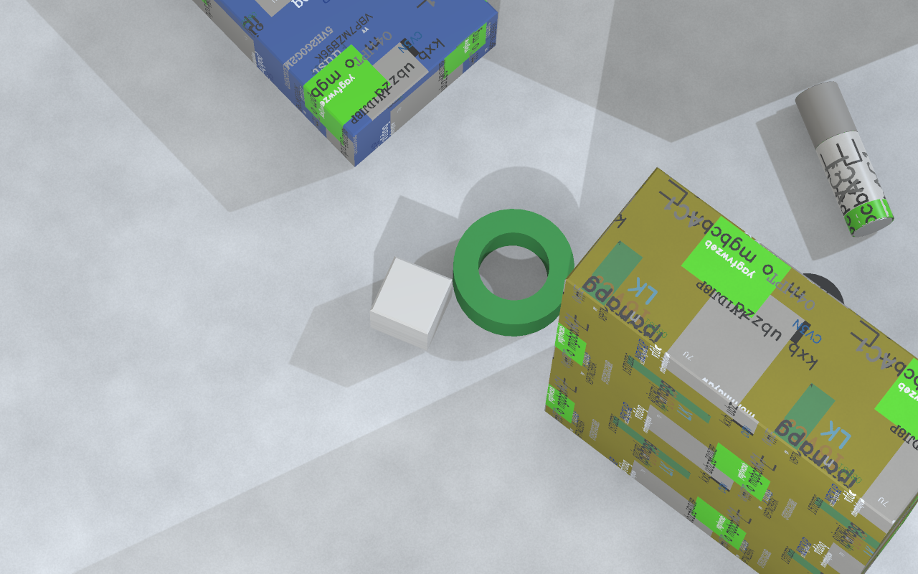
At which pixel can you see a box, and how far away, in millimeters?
(736, 388), 1178 millimeters

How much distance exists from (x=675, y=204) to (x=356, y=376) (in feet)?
0.772

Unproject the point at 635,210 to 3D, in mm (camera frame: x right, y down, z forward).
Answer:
(69, -30, 1199)

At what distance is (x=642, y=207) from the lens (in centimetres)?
119.9

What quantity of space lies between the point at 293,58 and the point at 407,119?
0.066 m

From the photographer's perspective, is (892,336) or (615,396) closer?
(615,396)

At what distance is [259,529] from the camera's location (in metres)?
1.360

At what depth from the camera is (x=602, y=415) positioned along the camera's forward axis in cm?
131.7

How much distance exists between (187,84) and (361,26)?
9.2 centimetres

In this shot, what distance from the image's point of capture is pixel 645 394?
1246mm

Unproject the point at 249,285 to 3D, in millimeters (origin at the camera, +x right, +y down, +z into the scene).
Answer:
(-95, 0, 1394)

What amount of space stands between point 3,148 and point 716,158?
1.077ft

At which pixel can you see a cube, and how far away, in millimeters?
(411,303), 1363 millimeters

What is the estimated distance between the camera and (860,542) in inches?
47.66

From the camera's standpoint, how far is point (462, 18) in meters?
1.390

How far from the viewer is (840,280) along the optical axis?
4.589ft

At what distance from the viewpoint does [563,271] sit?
137.8 centimetres

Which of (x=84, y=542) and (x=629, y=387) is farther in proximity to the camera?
(x=84, y=542)
